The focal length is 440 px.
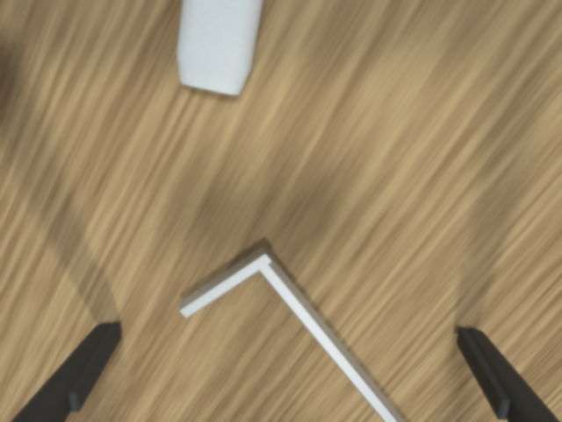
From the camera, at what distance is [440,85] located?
106mm

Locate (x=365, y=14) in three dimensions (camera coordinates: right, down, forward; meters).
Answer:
(0.019, -0.045, 0.101)

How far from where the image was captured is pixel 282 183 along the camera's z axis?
11.5 centimetres

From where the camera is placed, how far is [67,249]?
0.399ft

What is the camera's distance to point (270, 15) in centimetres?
10.1

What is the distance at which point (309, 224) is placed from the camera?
0.119 m

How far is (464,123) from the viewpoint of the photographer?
0.109 meters

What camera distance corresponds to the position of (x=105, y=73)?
0.106 metres

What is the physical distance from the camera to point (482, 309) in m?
0.127

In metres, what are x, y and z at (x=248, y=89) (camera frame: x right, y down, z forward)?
(-0.008, -0.029, 0.107)
